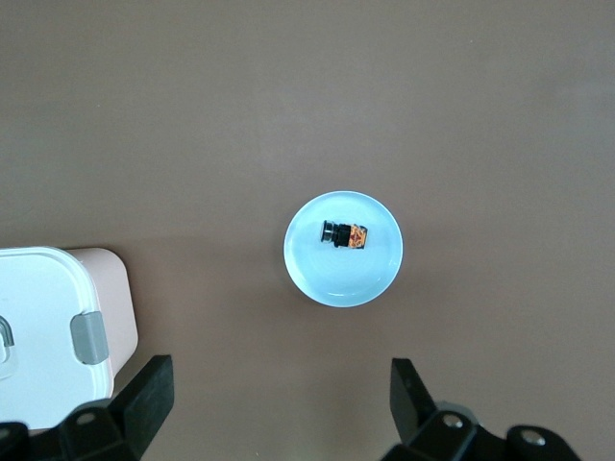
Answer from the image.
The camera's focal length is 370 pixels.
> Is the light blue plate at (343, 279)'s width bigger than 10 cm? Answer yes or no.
yes
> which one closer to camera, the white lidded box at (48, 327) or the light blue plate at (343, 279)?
white lidded box
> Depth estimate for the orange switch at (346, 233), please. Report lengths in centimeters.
57.0
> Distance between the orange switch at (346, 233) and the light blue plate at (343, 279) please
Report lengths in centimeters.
8.1
